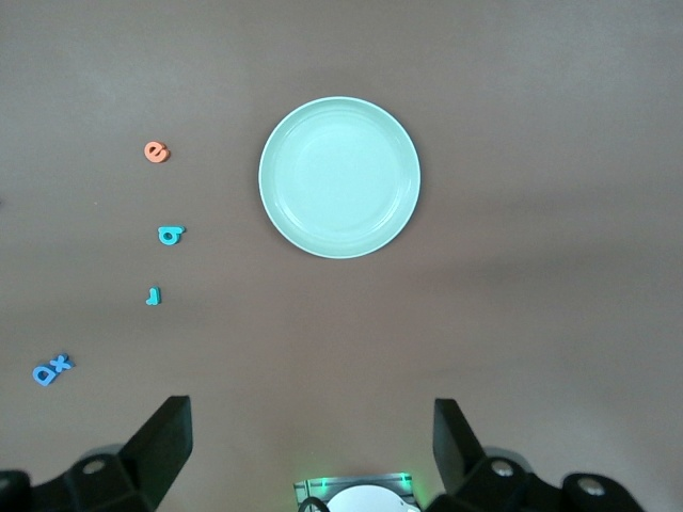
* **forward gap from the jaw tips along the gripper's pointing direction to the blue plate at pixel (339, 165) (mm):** 379
